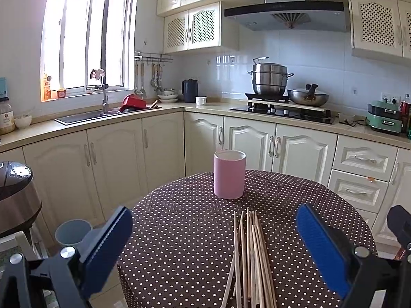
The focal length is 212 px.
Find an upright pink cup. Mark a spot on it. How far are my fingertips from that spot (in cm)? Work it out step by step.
Where the fingertips would meet: at (213, 204), depth ≈ 13.1 cm
Upright pink cup: at (230, 174), depth ≈ 54.2 cm
Ahead = object depth − fingertip depth = 54.2 − 13.1 = 41.1 cm
Right of the fingertips ≈ 4.2 cm
Down from the fingertips ≈ 3.0 cm
Total distance = √(ahead² + right² + down²) = √(41.1² + 4.2² + 3.0²) = 41.4 cm
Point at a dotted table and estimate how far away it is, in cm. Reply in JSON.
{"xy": [178, 263], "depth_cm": 34.1}
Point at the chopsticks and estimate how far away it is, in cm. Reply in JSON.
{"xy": [251, 266], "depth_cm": 33.4}
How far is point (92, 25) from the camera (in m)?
1.497
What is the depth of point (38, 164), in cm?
88.4
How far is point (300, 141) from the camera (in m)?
1.293
